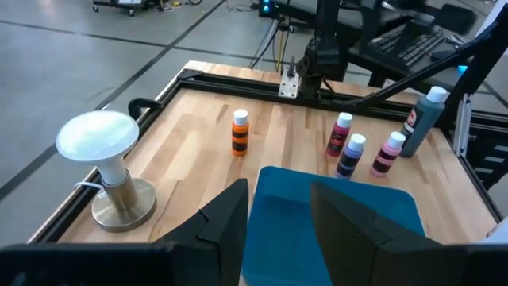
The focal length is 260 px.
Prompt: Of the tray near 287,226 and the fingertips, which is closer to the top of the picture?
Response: the fingertips

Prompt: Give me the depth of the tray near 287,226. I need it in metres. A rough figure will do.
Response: 0.43 meters

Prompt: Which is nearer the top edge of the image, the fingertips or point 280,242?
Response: the fingertips

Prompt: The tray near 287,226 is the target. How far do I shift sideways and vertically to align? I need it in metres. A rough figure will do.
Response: right: 0.04 meters / down: 0.22 meters

